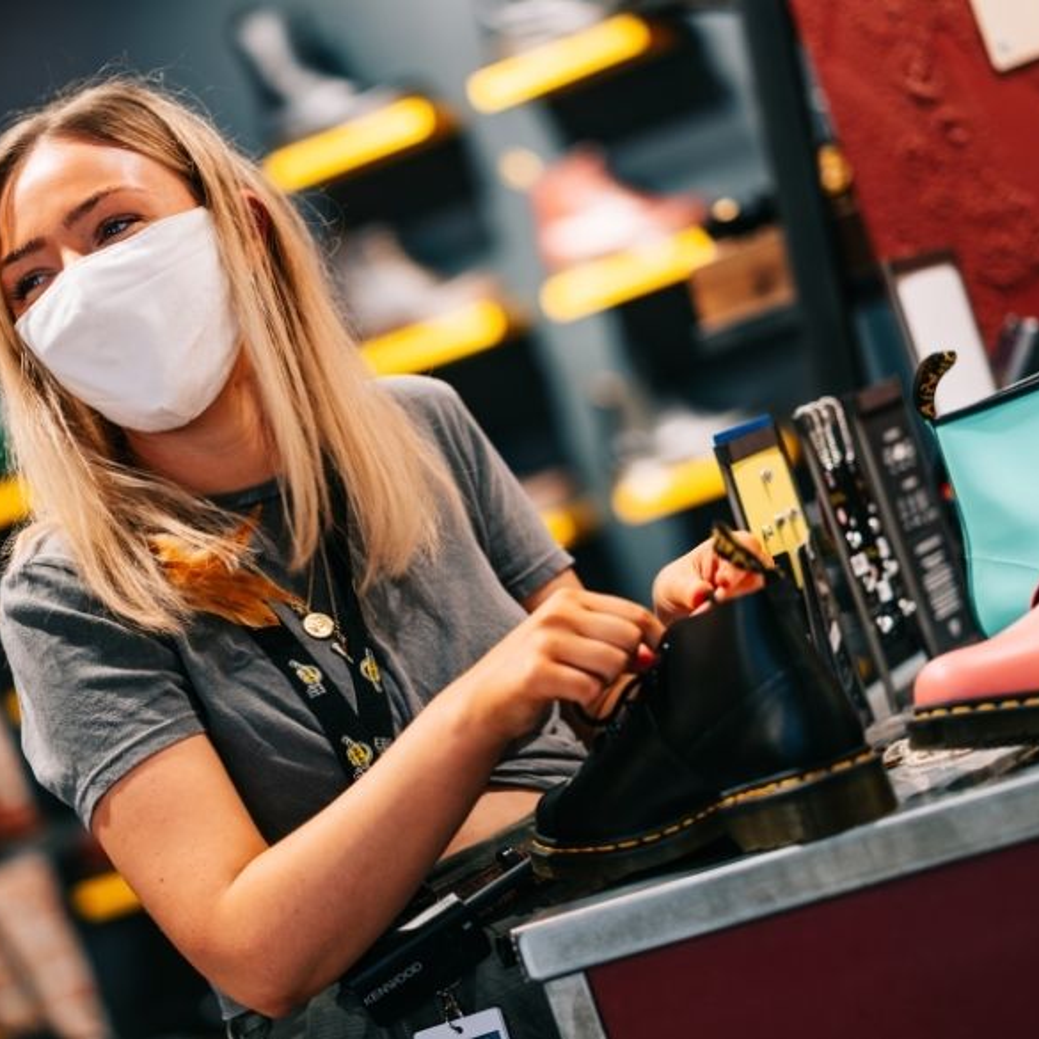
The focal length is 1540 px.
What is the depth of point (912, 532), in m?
1.656
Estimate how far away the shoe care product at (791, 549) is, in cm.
144.0
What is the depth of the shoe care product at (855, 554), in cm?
159.6
